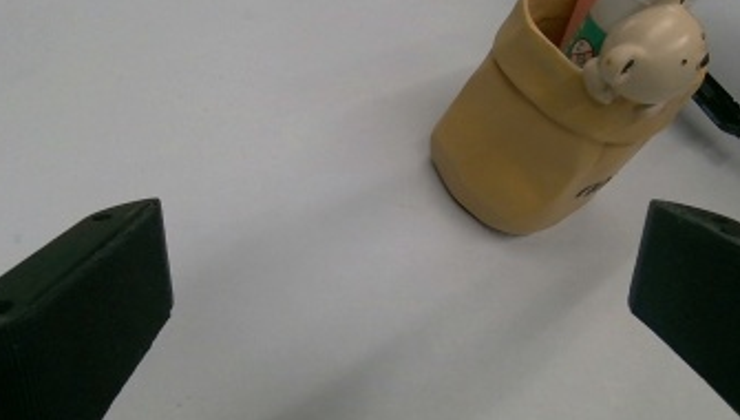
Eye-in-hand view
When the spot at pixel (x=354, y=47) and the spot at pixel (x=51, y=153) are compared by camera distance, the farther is the spot at pixel (x=354, y=47).
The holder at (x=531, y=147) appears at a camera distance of 0.170 meters.
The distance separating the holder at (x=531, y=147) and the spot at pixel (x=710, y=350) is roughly 0.102 meters.
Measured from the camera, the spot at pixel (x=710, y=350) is 0.078 meters away.
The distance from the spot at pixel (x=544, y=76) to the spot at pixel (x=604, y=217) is 0.101 meters.
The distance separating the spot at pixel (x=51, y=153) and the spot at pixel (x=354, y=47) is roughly 0.150 meters.
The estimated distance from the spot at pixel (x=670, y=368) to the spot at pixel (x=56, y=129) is 0.259 meters.
